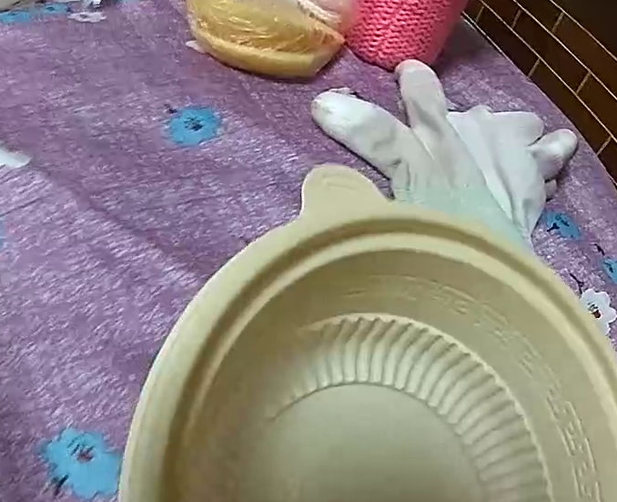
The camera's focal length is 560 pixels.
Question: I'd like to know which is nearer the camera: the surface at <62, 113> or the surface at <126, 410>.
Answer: The surface at <126, 410>

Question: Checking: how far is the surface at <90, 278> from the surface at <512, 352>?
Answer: 13.4 cm

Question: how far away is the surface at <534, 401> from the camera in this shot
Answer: 15.7 cm

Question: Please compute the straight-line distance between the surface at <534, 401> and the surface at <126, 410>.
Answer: 12.3 cm

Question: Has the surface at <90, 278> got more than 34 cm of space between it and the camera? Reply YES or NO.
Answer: NO

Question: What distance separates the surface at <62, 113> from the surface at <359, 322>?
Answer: 16.2 cm

